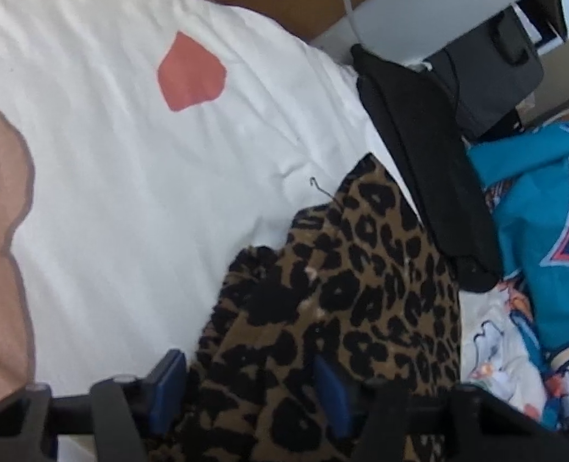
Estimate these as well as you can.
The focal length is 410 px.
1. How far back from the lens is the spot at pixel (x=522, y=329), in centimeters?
55.6 centimeters.
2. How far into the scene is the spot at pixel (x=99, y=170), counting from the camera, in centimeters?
18.6 centimeters.
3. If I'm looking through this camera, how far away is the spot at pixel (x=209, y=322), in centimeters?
18.9 centimeters.
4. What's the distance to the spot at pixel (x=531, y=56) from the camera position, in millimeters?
760 millimeters.
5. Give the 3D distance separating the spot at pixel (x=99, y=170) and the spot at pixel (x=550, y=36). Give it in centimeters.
105.0 centimeters.
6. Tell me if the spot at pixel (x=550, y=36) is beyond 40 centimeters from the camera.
Yes.
